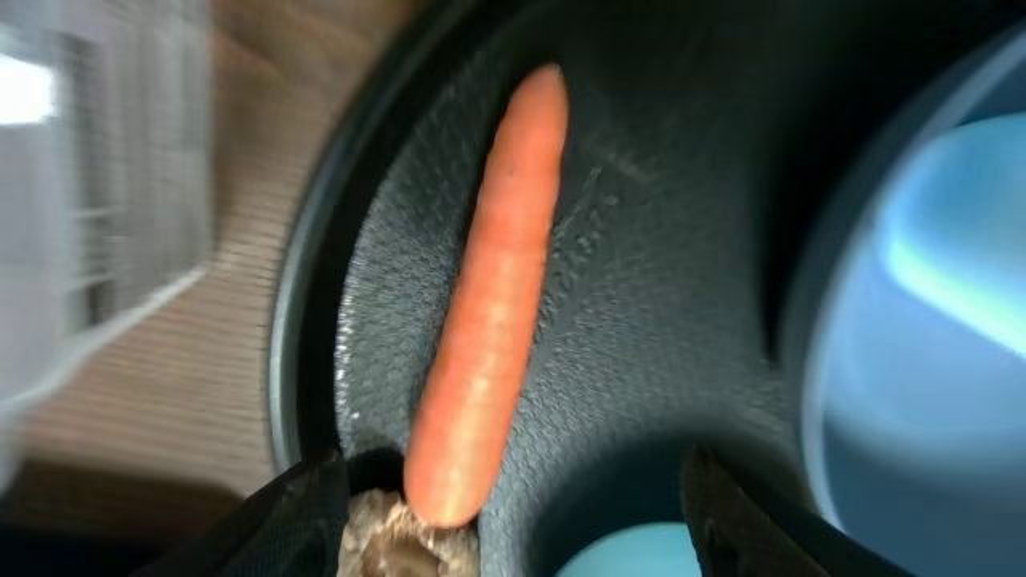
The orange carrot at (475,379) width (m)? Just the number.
0.024

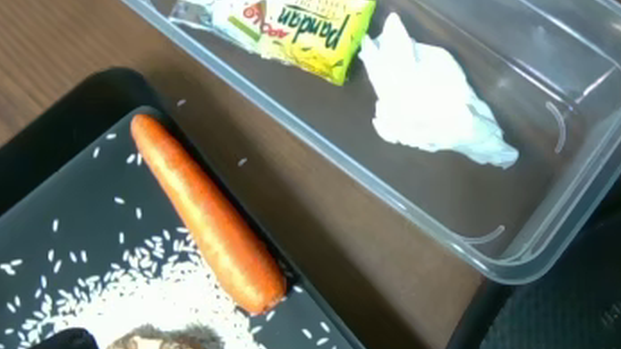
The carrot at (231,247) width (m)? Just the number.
0.026

